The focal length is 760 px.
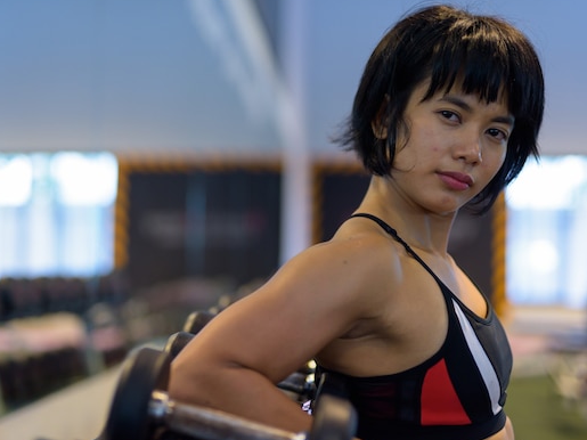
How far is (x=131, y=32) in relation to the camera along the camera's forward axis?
17.3 ft

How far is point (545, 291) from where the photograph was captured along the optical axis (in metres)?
6.48

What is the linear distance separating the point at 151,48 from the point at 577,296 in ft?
13.8

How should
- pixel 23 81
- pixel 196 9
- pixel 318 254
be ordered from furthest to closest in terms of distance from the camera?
pixel 196 9, pixel 23 81, pixel 318 254

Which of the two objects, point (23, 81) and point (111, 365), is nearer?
point (23, 81)

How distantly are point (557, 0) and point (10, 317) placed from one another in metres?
2.68

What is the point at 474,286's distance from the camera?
1.05 m

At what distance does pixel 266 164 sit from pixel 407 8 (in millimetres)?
8075

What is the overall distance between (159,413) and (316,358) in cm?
28

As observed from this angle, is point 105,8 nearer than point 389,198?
No

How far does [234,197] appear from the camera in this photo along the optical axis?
8850mm

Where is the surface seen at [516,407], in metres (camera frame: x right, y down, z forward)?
(1.31, 1.10, 4.49)

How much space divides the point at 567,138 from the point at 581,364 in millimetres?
3083

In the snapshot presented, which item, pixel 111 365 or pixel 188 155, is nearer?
pixel 111 365

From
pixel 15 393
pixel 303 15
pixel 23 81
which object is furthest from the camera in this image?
pixel 303 15

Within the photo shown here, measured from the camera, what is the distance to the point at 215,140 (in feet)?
28.2

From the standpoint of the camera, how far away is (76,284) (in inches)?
180

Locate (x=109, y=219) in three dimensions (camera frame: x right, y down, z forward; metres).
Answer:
(-1.83, -0.01, 7.47)

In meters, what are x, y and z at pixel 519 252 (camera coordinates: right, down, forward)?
(2.29, 0.33, 7.76)

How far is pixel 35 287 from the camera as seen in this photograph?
12.7 feet

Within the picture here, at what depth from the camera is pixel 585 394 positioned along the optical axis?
420 cm

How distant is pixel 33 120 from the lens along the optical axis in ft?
11.7

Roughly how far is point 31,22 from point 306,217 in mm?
5997
